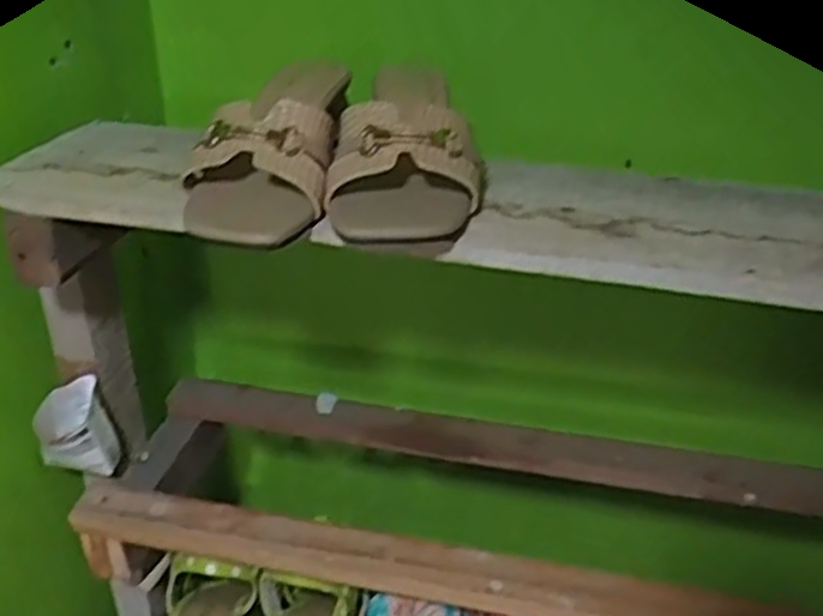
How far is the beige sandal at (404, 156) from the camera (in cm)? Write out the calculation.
Opposite edges: (402, 65), (402, 244)
True size ≈ 11.7 cm
Apparent size = 244 - 65 = 179 px
Focal length ≈ 880 px
Depth = focal length * true size / apparent size = 880 * 11.7 / 179 = 57.5 cm
